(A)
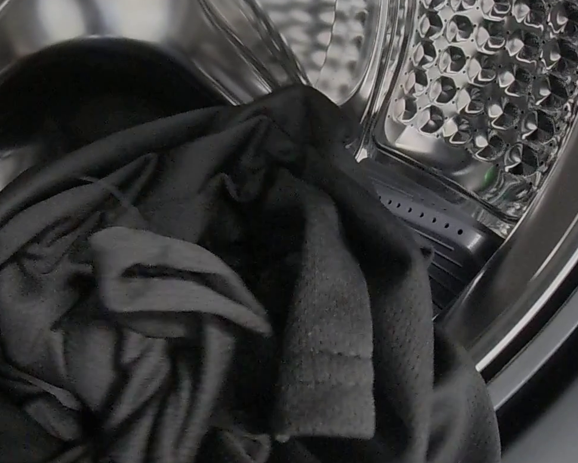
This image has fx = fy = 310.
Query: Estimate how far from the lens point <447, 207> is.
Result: 23.9cm
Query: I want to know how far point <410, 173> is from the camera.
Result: 28.4cm
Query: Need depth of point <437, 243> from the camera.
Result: 21.2cm
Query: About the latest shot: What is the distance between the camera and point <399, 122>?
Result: 30.2cm
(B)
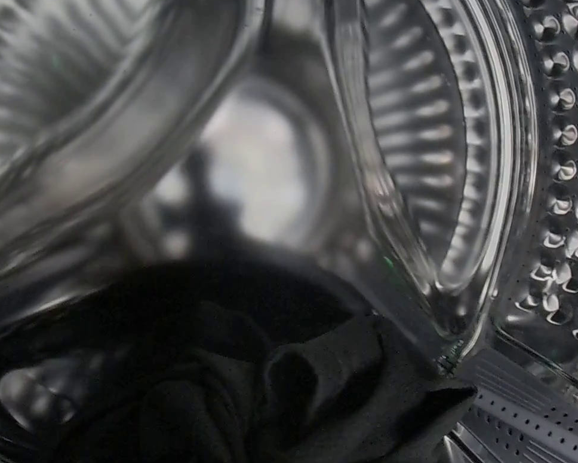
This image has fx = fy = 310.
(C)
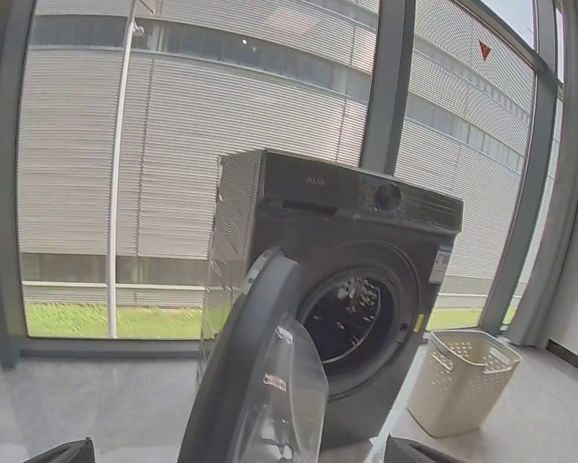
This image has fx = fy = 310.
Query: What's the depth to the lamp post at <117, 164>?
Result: 102.1cm
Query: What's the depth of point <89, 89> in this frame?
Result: 93.1cm
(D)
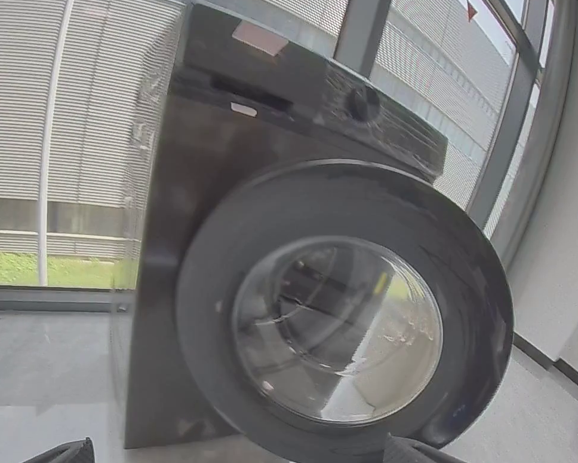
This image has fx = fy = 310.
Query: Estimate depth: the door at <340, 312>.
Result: 66.2cm
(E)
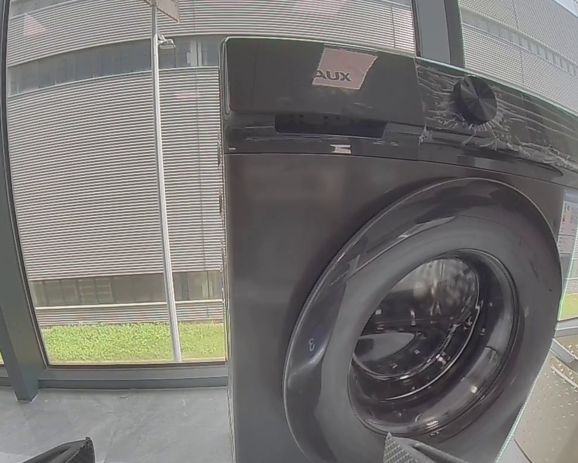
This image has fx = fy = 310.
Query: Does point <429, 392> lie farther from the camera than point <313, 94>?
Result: Yep
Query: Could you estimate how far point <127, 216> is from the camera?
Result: 90.0cm
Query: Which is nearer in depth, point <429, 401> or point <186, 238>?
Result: Point <429, 401>
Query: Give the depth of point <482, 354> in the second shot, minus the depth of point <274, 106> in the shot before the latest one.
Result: -17.3cm
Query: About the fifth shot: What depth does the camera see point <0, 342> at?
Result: 68.6cm
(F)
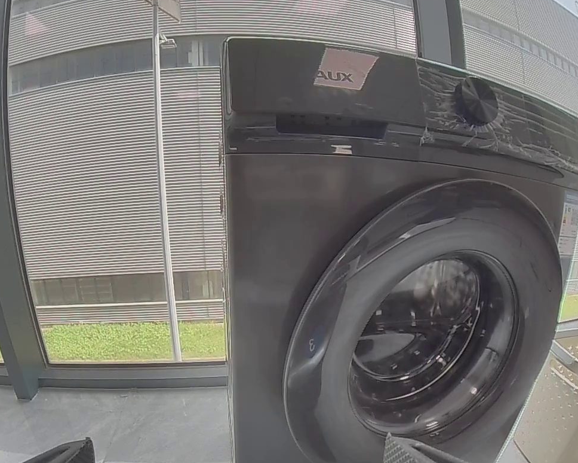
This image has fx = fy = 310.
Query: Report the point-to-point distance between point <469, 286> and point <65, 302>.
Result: 114.3cm
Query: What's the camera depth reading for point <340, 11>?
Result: 95.3cm
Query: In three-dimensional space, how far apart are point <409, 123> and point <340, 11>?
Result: 87.3cm
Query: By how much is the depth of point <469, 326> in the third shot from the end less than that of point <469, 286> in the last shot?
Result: 9.1cm
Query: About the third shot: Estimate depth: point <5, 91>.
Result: 72.0cm
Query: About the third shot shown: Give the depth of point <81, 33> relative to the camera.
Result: 87.8cm
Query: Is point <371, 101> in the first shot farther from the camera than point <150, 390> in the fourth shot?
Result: Nope
